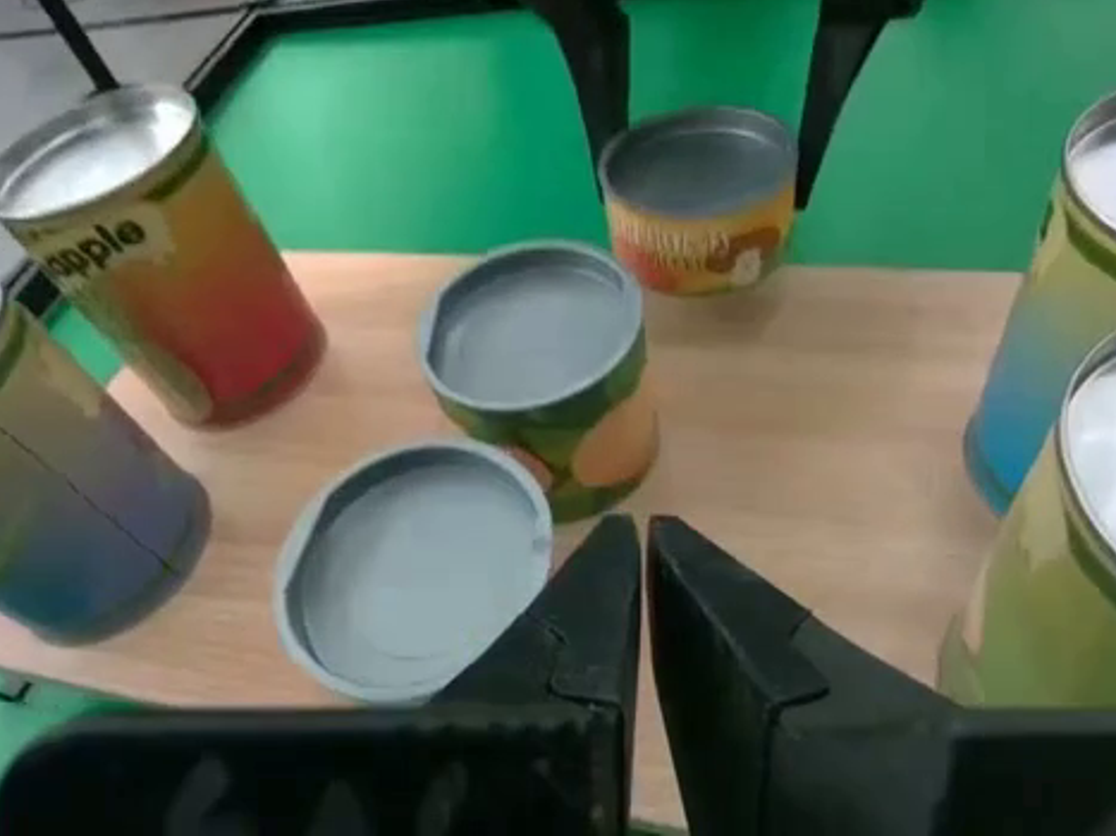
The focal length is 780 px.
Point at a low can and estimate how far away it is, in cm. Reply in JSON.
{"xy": [698, 168], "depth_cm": 25.0}
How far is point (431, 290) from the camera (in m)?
0.316
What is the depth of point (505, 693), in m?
0.059
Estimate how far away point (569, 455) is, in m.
0.211
